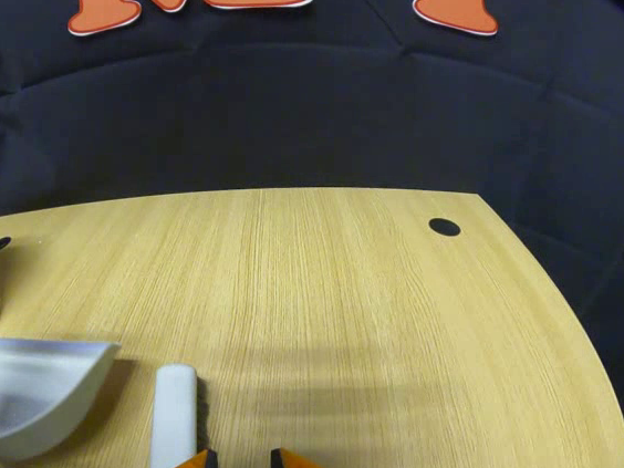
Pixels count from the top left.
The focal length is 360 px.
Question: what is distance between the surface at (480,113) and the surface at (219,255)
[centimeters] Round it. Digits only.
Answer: 54

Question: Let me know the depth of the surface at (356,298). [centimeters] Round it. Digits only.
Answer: 37

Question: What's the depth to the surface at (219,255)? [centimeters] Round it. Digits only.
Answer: 43

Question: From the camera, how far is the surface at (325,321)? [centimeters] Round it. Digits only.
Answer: 34

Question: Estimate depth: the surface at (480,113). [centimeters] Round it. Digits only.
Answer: 57

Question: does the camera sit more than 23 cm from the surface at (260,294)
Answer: Yes.

